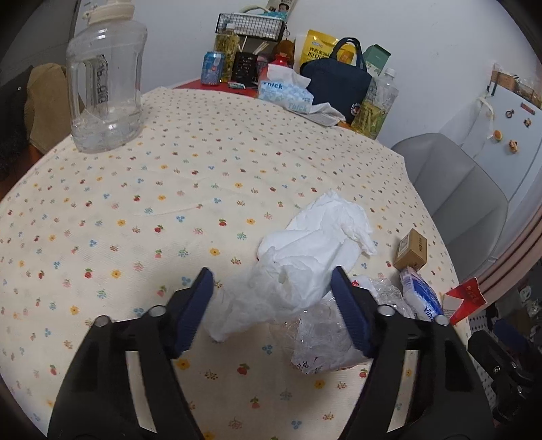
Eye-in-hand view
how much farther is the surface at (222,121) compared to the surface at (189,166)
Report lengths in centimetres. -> Looks like 10.7 cm.
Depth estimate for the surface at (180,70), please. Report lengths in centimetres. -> Roughly 75.1 cm.
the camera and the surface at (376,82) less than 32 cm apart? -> No
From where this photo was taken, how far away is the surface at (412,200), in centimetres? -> It's roughly 33.5 cm from the lens.
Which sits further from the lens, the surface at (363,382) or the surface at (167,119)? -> Probably the surface at (167,119).
